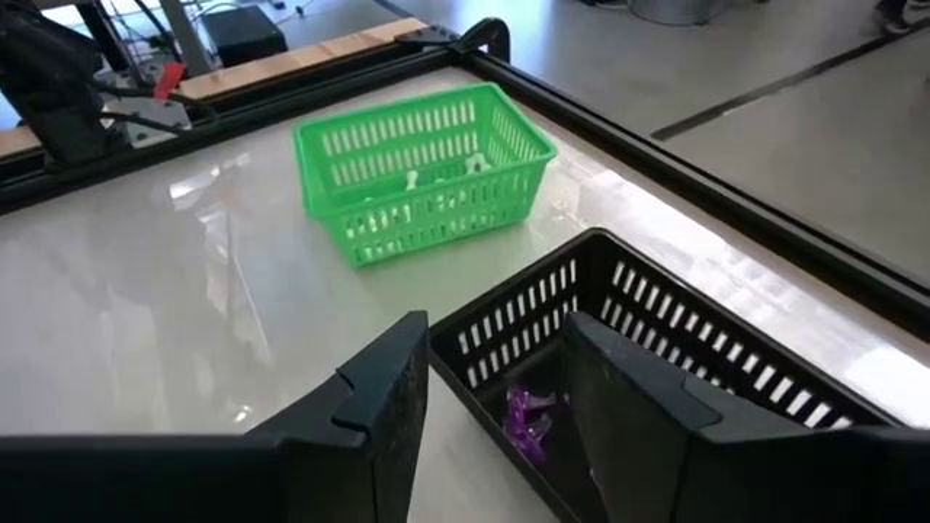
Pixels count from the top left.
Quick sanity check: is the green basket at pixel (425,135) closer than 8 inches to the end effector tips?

Nope

